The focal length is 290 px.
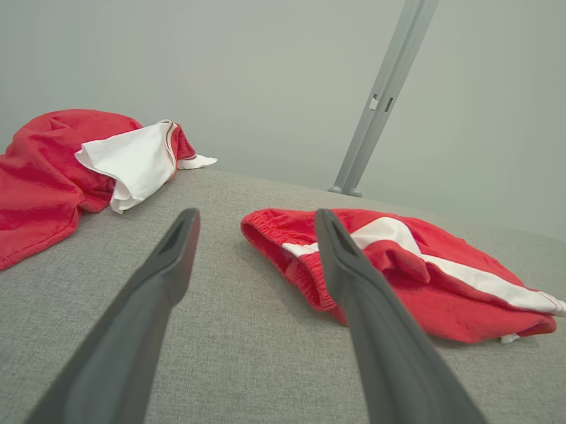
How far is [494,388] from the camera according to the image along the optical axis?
0.248 meters

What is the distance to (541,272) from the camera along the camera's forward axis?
0.441m

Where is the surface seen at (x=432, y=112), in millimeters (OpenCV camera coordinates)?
(379, -256, 769)

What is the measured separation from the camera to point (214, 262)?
27.1 cm

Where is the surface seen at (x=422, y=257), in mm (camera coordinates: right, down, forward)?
(119, 39, 264)

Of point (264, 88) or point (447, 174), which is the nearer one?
point (264, 88)

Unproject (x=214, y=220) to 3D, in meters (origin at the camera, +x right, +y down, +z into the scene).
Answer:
(-0.077, 0.009, 0.326)

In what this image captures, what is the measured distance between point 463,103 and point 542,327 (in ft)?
2.130

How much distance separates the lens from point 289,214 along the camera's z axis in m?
0.286

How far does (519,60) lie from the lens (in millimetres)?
719

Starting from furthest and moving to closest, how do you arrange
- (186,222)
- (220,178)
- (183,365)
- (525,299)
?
1. (220,178)
2. (525,299)
3. (183,365)
4. (186,222)

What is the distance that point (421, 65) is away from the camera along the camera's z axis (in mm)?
704

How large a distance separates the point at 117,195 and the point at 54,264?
0.278ft

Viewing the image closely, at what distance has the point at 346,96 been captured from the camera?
714mm

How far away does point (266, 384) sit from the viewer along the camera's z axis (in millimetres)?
198

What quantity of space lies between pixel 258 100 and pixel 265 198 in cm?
38.4

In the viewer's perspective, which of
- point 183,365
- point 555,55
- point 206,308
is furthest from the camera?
point 555,55

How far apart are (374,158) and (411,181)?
143 mm

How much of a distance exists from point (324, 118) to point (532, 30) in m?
0.506

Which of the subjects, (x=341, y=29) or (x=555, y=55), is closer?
(x=341, y=29)

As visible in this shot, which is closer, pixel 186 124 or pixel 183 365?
pixel 183 365

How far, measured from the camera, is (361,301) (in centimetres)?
7.4

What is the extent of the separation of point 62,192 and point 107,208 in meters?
0.050
